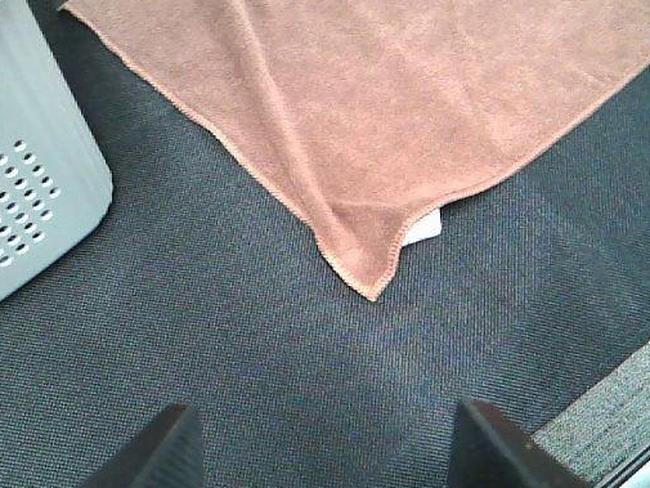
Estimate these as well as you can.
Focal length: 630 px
If the end effector wanted to touch the grey basket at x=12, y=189, how should it shift along each of its own axes, in inches?
Answer: left by 5.8 in; up by 0.1 in; forward by 8.1 in
Tell me how much farther the gripper must advance to line up with the small white tag. I need it in inches.
Answer: approx. 10.2 in
Which side of the fingers is the small white tag on, and how far over, in inches?
Answer: right by 2.6 in
